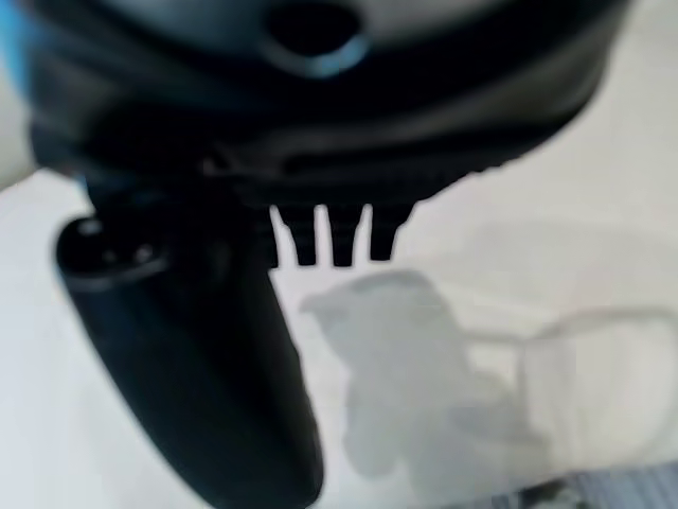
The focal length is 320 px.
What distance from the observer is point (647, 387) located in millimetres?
169

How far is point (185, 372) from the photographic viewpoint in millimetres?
64

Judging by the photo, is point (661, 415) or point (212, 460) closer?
point (212, 460)

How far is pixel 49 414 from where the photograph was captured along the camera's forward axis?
0.314 metres

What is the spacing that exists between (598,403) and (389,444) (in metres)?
0.119

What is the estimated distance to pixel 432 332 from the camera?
21.0 centimetres

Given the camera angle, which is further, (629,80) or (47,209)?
(47,209)

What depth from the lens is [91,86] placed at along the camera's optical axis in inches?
1.85

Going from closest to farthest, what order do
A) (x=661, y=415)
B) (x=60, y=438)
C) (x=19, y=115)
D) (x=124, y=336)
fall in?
1. (x=124, y=336)
2. (x=661, y=415)
3. (x=60, y=438)
4. (x=19, y=115)

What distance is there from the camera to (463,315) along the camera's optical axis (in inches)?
8.15

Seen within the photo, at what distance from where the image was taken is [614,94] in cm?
20.9

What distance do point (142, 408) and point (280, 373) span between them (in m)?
0.029

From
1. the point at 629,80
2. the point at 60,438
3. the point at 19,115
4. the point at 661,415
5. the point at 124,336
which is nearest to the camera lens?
the point at 124,336

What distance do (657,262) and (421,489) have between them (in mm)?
190

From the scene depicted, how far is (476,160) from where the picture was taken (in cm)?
6.4

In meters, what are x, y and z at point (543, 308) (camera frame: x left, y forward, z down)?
(-0.124, 0.193, 0.026)

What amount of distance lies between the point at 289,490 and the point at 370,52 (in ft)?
0.329

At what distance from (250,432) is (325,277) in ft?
0.576

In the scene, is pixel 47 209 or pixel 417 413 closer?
pixel 417 413

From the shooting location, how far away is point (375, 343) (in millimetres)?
220

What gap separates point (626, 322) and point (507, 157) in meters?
0.176

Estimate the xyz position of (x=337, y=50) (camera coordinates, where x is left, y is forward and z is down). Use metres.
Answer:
(0.000, 0.046, -0.031)

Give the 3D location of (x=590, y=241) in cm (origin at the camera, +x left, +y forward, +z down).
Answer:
(-15.2, 19.3, -1.4)
